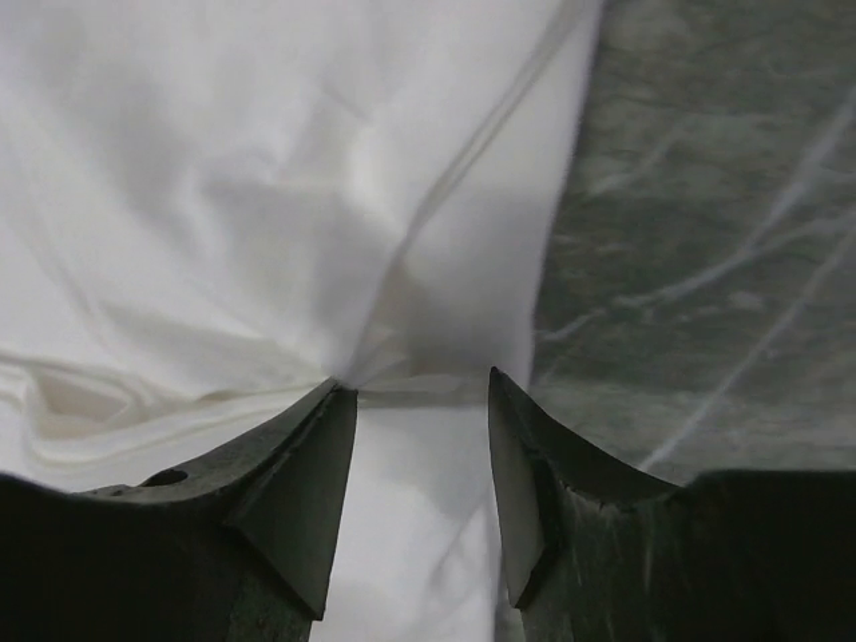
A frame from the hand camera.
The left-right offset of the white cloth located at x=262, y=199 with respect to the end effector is 40 mm to the left.
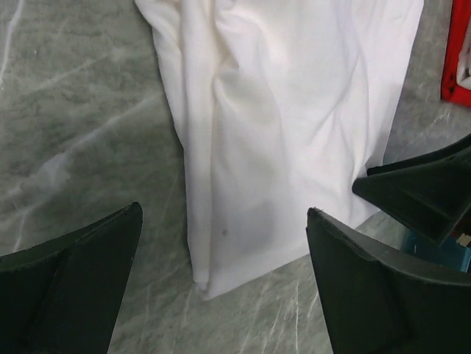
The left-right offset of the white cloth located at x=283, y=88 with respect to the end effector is 36 mm to the right.
